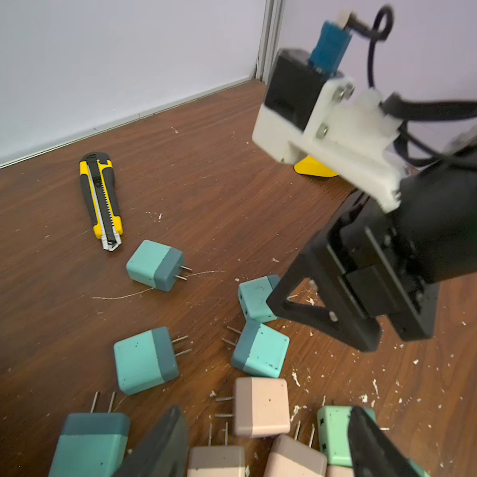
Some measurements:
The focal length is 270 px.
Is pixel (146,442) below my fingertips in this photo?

yes

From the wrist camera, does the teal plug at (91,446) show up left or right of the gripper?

left

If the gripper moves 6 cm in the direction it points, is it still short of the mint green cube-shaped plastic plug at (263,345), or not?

yes

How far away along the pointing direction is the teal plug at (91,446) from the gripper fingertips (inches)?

1.9

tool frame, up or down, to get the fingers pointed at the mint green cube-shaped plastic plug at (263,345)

down

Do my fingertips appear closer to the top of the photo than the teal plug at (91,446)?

yes

